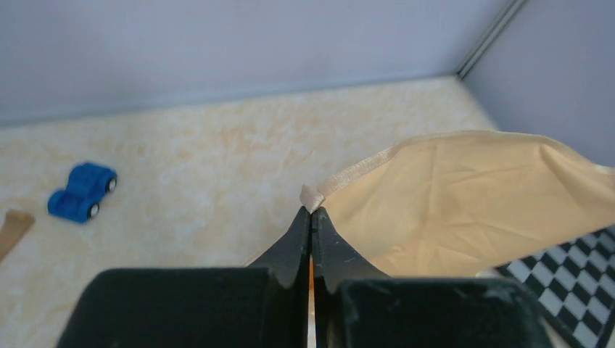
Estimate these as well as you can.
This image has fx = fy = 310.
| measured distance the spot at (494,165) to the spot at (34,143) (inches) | 26.9 |
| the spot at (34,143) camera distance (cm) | 52.1 |
